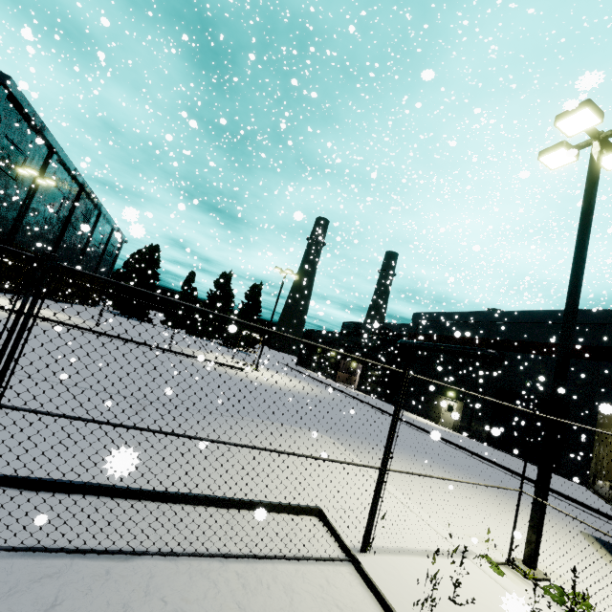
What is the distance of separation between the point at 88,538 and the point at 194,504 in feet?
5.31

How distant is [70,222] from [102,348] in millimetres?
33091

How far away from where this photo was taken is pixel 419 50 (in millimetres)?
12406

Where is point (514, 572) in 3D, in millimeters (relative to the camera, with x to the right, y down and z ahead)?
(4004, 5103, 5863)

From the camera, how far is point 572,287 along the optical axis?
6.93m

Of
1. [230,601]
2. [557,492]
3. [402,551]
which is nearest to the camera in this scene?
[230,601]

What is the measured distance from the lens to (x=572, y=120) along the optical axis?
7207mm

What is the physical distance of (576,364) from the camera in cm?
2055

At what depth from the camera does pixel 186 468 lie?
19.0 feet

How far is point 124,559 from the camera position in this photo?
11.6ft

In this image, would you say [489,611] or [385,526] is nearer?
[489,611]

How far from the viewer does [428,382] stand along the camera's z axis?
31250mm

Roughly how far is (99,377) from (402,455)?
12.4 m

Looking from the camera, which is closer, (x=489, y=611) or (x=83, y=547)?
(x=83, y=547)

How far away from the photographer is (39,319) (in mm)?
20500

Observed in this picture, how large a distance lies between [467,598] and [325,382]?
112 feet

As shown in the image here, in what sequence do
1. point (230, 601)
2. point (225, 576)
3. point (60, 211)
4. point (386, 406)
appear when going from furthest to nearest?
point (60, 211) > point (386, 406) > point (225, 576) > point (230, 601)

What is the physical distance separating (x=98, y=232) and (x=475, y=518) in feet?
208

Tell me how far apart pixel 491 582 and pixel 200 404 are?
963 centimetres

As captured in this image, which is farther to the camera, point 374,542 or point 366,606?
point 374,542

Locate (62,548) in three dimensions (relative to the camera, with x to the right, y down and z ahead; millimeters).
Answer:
(-2666, 2655, 3352)

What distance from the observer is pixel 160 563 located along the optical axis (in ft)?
11.8

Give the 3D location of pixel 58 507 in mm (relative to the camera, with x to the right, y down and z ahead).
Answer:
(-3272, 2665, 4051)
